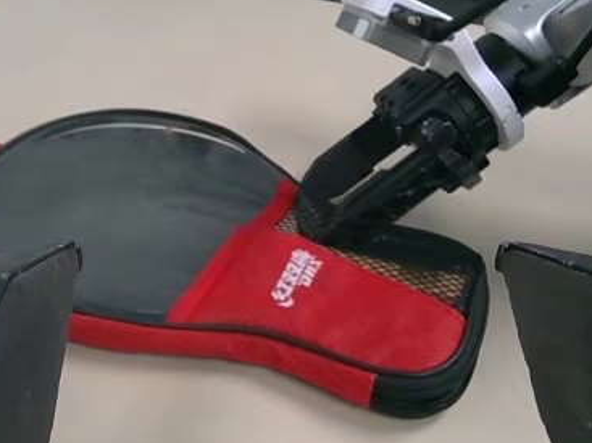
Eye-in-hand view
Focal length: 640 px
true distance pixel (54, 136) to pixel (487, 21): 26 centimeters
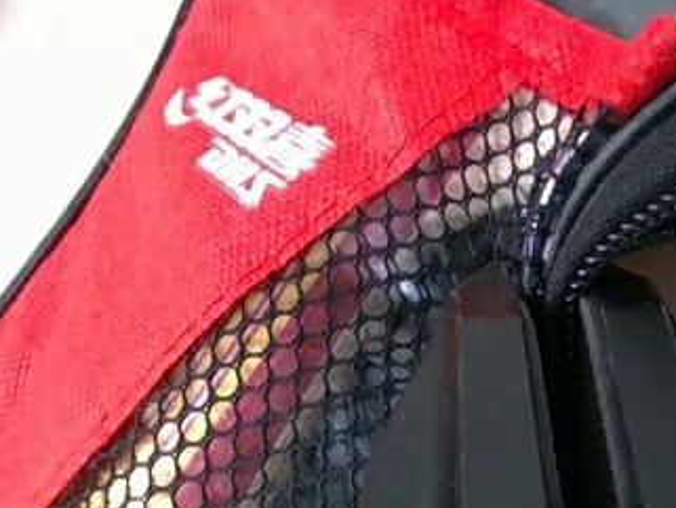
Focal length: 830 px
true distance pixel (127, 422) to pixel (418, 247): 5 centimeters
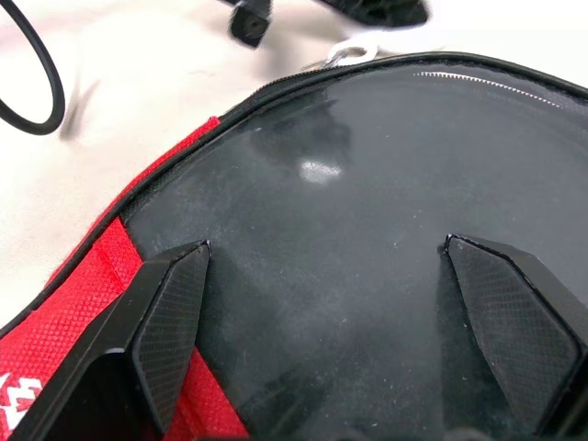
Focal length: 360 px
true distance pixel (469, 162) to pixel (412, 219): 3 centimeters
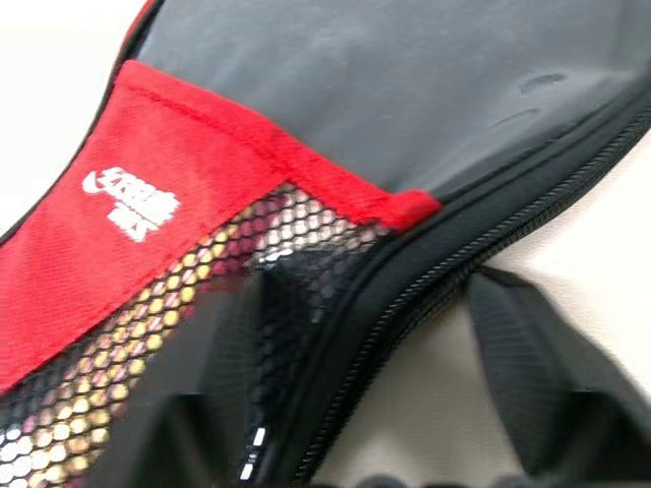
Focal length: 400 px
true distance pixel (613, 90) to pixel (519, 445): 8 centimeters
